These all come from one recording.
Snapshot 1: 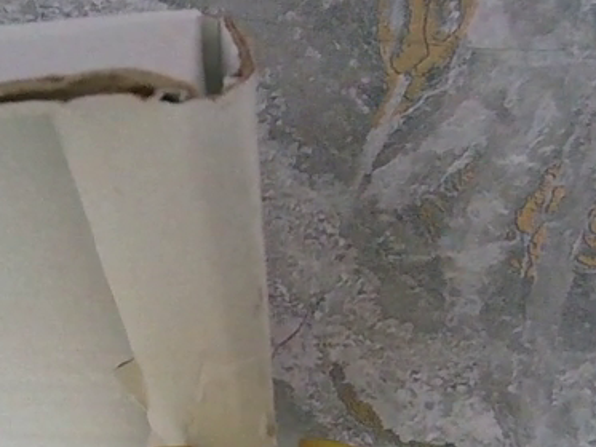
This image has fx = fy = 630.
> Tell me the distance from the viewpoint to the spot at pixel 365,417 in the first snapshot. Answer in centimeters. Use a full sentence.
The distance between the lens and the spot at pixel 365,417 in the first snapshot is 12 centimeters.
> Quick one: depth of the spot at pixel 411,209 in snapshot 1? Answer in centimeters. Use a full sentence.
The range from the camera to the spot at pixel 411,209 in snapshot 1 is 12 centimeters.
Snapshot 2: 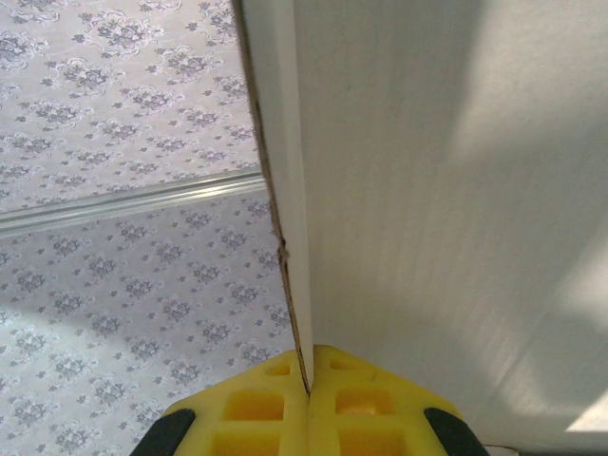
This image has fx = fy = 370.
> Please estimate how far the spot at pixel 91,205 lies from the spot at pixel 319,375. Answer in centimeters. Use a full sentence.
distance from the spot at pixel 91,205 to the spot at pixel 319,375 is roughly 80 centimeters
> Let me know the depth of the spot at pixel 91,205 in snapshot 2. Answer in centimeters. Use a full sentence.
The spot at pixel 91,205 in snapshot 2 appears at a camera distance of 74 centimeters.
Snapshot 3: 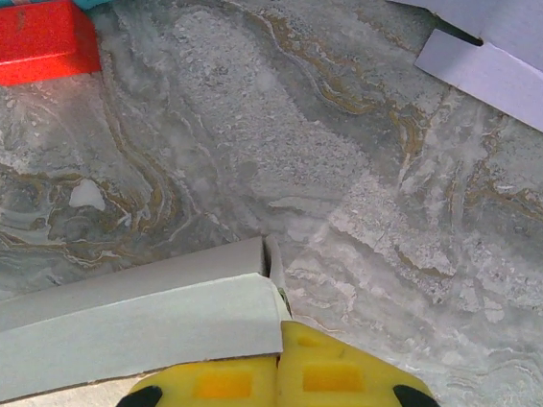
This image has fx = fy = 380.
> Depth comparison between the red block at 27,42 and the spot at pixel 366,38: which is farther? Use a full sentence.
As for the red block at 27,42 and the spot at pixel 366,38, the farther away is the spot at pixel 366,38.
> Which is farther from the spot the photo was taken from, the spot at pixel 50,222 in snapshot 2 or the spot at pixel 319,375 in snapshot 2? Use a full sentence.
Of the spot at pixel 50,222 in snapshot 2 and the spot at pixel 319,375 in snapshot 2, the one sitting further away is the spot at pixel 50,222 in snapshot 2.
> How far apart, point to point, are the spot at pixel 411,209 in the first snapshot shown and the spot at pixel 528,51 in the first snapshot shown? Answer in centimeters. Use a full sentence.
Between the spot at pixel 411,209 in the first snapshot shown and the spot at pixel 528,51 in the first snapshot shown, the distance is 3 centimeters.
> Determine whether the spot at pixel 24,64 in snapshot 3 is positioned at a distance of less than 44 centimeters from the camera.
yep
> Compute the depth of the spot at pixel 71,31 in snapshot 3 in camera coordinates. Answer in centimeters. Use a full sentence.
From the lens, the spot at pixel 71,31 in snapshot 3 is about 19 centimeters away.
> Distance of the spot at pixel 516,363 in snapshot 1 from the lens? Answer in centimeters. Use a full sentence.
The estimated depth of the spot at pixel 516,363 in snapshot 1 from the camera is 12 centimeters.
